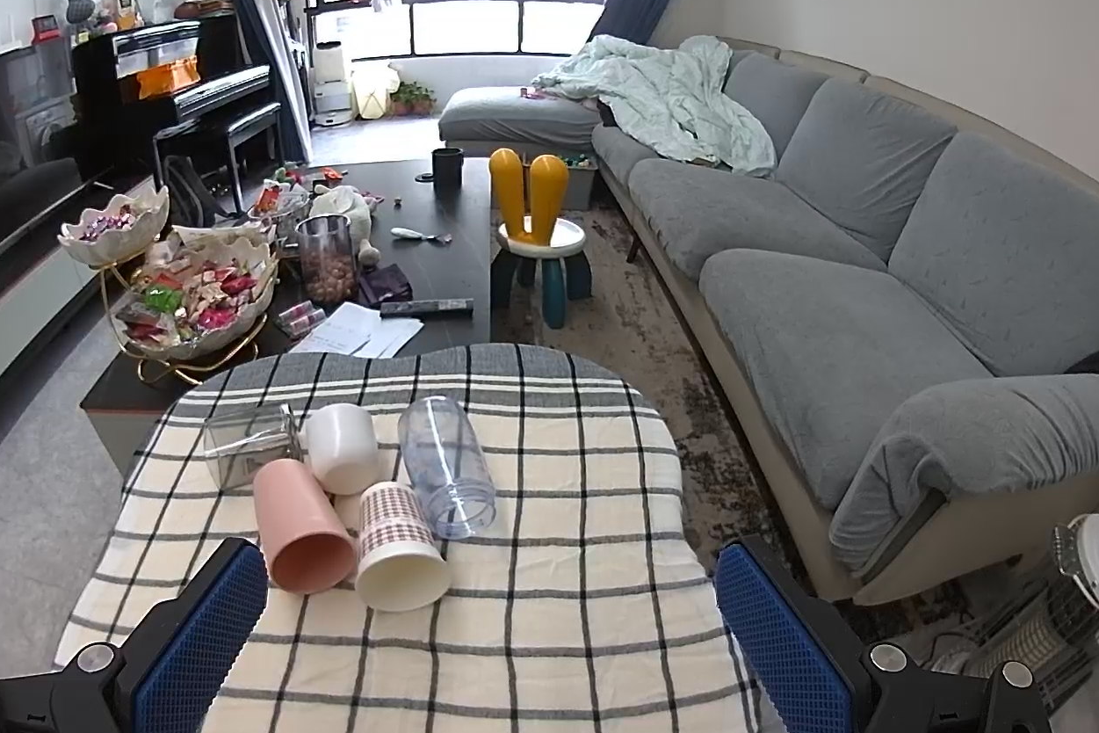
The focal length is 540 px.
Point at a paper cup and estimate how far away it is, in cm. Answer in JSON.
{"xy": [402, 574], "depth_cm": 38.7}
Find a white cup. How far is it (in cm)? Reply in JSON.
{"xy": [339, 435], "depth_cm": 47.8}
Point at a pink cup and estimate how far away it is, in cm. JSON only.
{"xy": [309, 554], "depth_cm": 41.9}
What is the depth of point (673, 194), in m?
1.413
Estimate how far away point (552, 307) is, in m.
1.593
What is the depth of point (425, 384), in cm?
62.5
